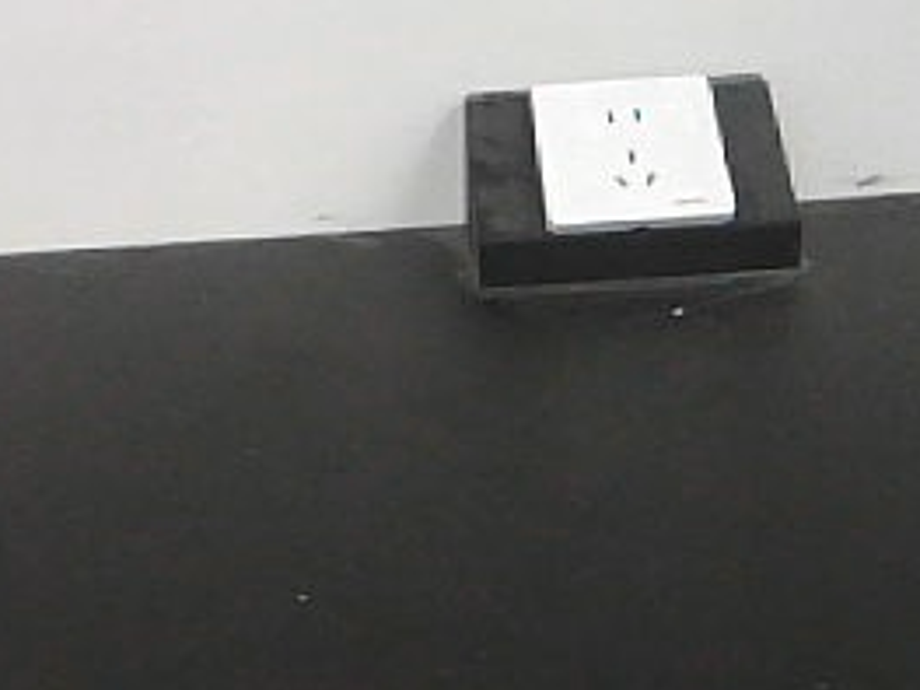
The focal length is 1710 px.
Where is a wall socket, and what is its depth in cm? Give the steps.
Location: (631, 148)
Opposite edges: (539, 159), (720, 147)
Size in pixels = √((720 − 539)² + (159 − 147)²) = 181 px
Real size ≈ 8.4 cm
Distance from the camera = focal length × real size ÷ size in pixels = 1710 × 8.4 ÷ 181 = 79.4 cm
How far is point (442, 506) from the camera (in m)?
0.608
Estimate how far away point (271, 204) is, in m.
0.867
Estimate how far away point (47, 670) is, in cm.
53.1
